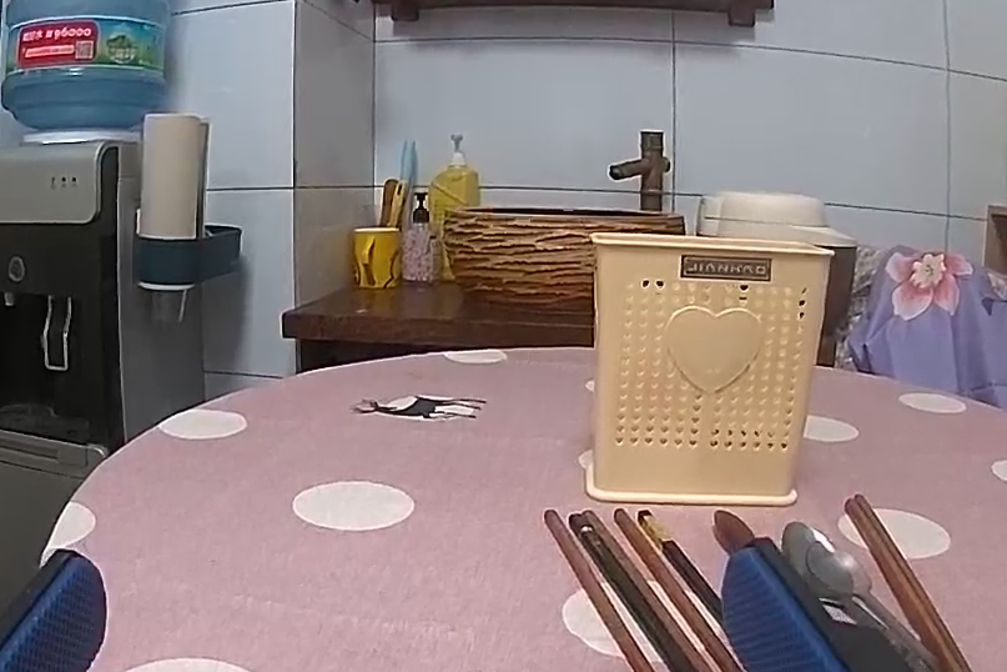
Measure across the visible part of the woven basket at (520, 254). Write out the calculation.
Real size ≈ 14.1 cm
Edges: (560, 308), (563, 210)
Size in the image = √((563 - 560)² + (308 - 210)²) = 98 px
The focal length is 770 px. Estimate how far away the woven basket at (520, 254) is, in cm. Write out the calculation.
Depth = focal length · real size / size in the image = 770 · 14.1 / 98 = 110.8 cm
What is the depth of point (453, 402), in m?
0.655
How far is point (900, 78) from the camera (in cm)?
123.9
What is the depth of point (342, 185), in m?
1.352
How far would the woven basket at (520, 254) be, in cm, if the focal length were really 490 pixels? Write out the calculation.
Depth = focal length · real size / size in the image = 490 · 14.1 / 98 = 70.5 cm
